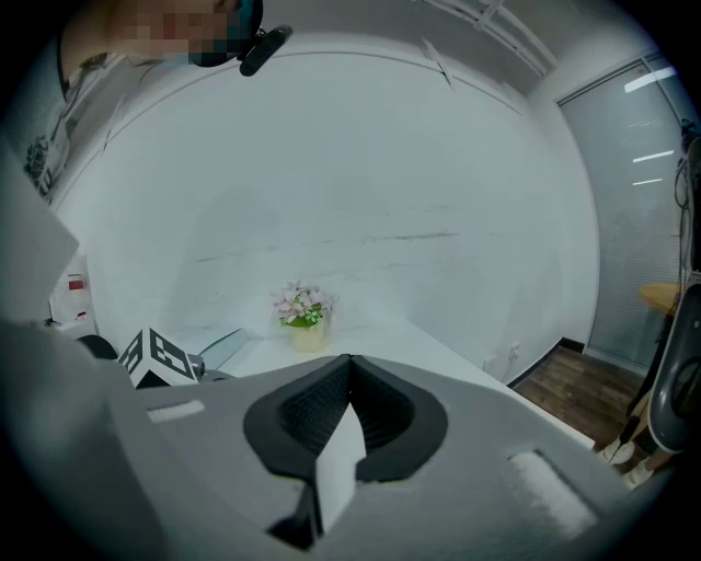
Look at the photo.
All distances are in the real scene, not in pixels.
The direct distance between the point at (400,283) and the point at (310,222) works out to 367 millimetres.
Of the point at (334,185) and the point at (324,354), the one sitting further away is the point at (334,185).
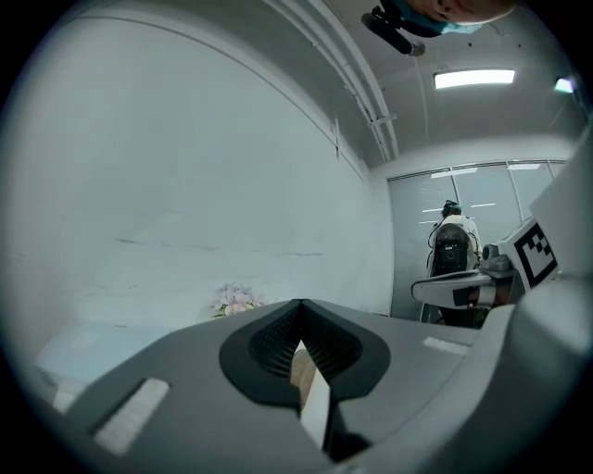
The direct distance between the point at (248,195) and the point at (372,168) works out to 2547 millimetres.
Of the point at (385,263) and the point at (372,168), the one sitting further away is the point at (372,168).
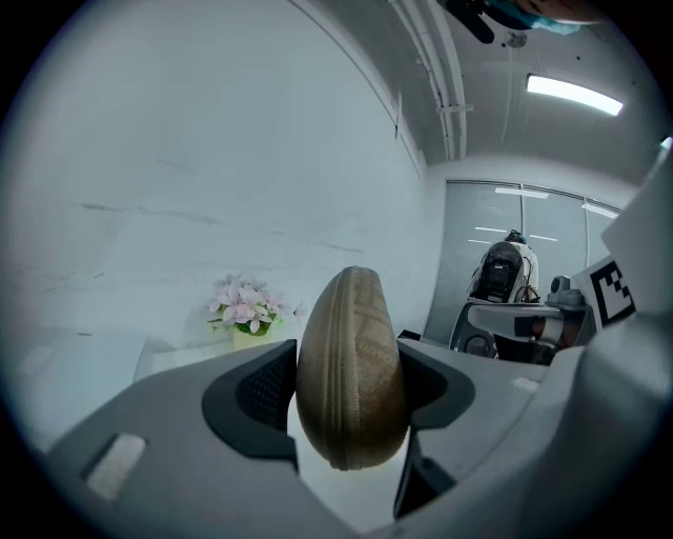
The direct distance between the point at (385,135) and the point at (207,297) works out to 1256 millimetres.
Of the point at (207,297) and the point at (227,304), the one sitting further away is the point at (207,297).
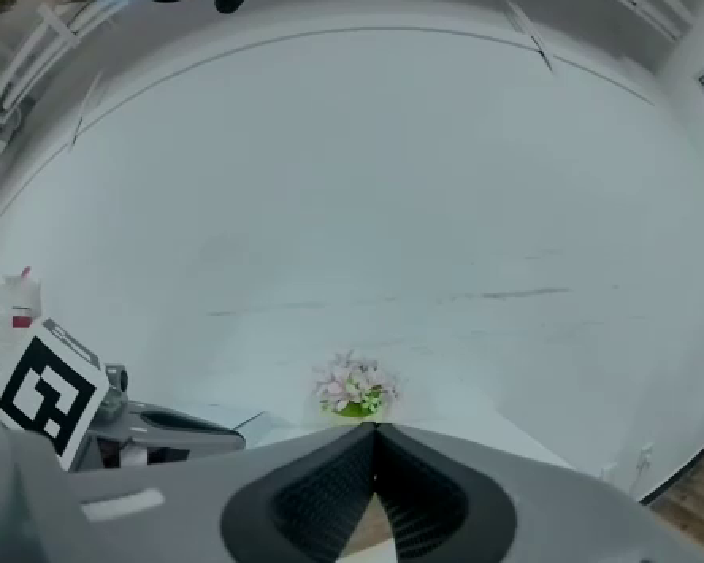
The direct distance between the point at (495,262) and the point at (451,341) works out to 234 millimetres.
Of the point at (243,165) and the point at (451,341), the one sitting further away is the point at (243,165).
